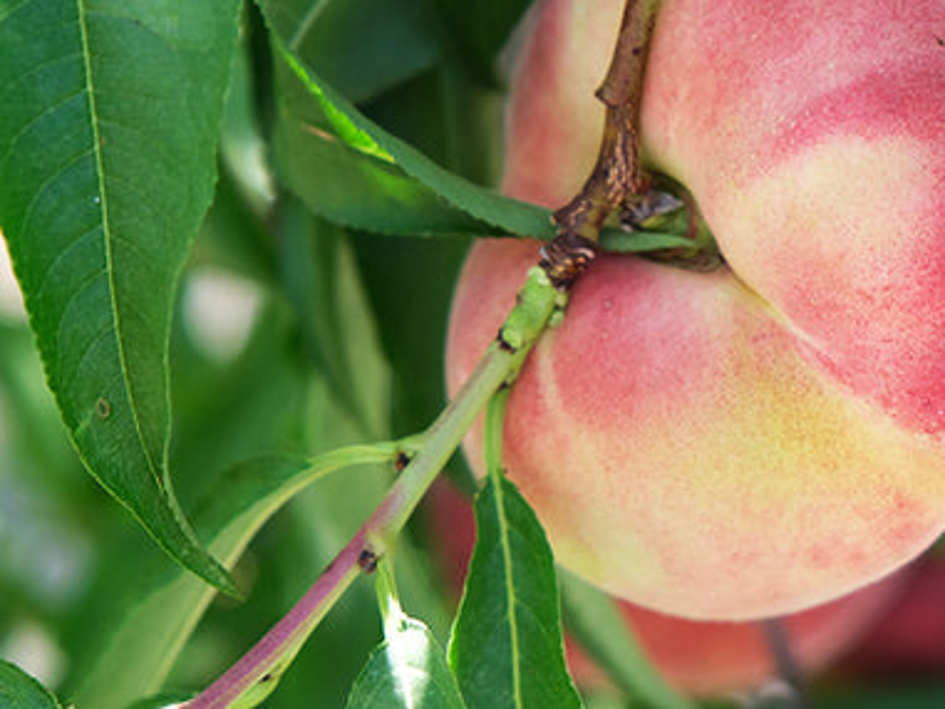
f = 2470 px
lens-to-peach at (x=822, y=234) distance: 21.8 cm.
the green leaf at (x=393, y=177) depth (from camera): 24.6 cm.
